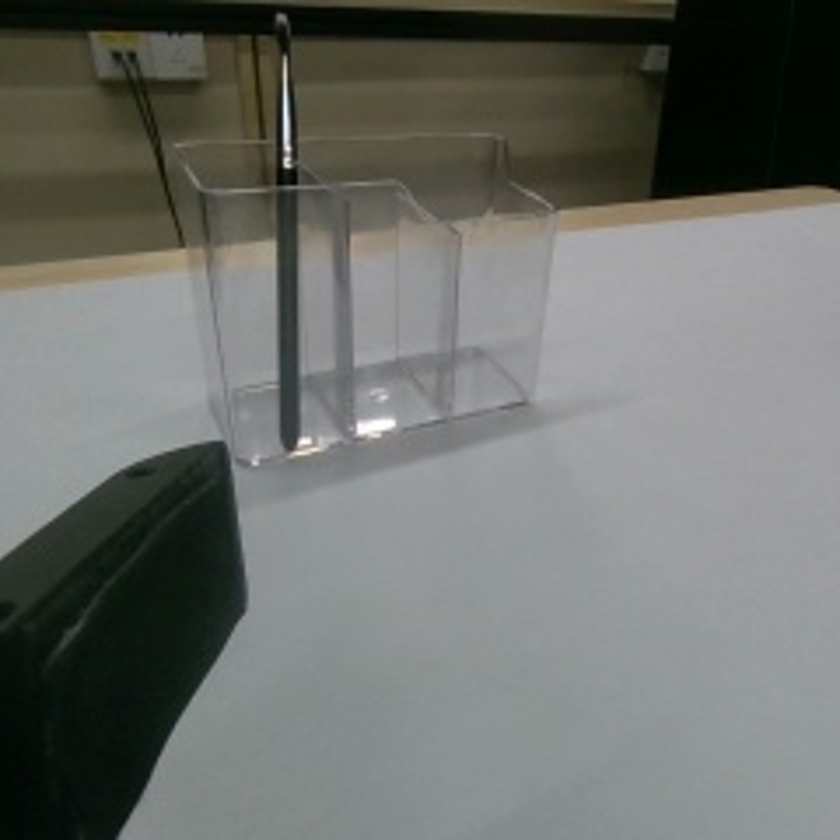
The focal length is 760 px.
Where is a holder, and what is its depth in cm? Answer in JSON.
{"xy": [421, 250], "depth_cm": 26.5}
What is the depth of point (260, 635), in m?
0.214
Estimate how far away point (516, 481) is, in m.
0.285
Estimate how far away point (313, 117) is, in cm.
145.3
